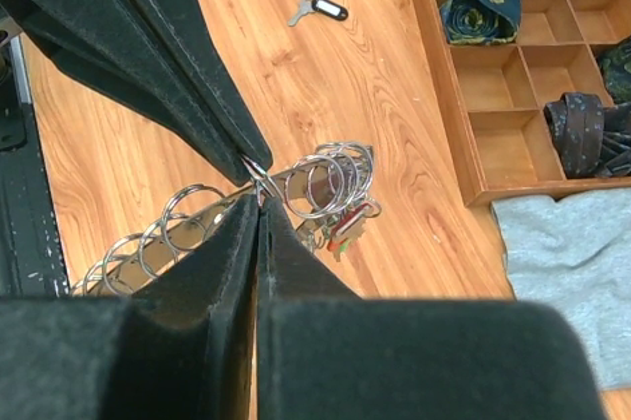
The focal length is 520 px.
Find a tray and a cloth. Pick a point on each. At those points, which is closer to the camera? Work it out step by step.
Tray: at (493, 90), depth ≈ 61.1 cm
Cloth: at (600, 257), depth ≈ 50.0 cm
Compare the depths: 50.0 < 61.1
Closer: cloth
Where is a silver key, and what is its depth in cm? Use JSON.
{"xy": [306, 10], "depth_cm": 65.3}
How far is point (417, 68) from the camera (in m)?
0.624
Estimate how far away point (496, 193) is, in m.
0.511
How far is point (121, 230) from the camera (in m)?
0.513
